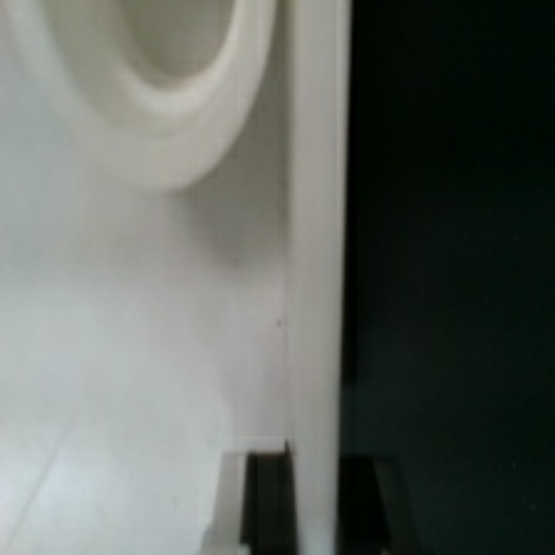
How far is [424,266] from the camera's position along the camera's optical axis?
11.3cm

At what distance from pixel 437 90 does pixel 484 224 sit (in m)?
0.026

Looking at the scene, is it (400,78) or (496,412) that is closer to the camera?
(400,78)

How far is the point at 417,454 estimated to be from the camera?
126 millimetres

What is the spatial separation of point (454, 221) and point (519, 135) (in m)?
0.021

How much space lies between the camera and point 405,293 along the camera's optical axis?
11.5 centimetres

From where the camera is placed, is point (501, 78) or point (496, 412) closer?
point (501, 78)

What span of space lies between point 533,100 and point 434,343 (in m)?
0.046

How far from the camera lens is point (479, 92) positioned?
10.4 cm

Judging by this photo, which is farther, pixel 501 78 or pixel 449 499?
pixel 449 499

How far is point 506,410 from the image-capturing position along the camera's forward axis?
0.124 metres

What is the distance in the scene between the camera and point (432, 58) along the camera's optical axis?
0.102 m

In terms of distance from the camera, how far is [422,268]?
0.373 feet

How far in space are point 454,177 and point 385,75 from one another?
0.026 m

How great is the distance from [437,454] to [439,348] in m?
0.021

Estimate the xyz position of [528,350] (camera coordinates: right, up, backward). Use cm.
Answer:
(7.6, -1.3, -12.0)

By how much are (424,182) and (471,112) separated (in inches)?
0.61

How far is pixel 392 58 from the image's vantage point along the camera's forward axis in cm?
10.2

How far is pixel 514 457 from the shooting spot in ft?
0.419

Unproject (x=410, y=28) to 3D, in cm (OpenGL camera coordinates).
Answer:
(3.3, 3.5, -10.1)

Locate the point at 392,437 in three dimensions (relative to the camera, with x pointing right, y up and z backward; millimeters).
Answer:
(35, -29, -124)
